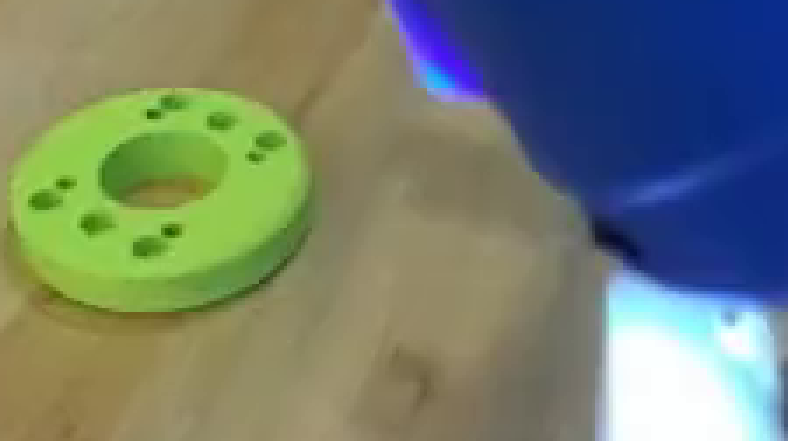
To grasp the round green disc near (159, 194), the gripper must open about 8.6 cm.
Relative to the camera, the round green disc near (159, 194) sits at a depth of 40.6 cm.
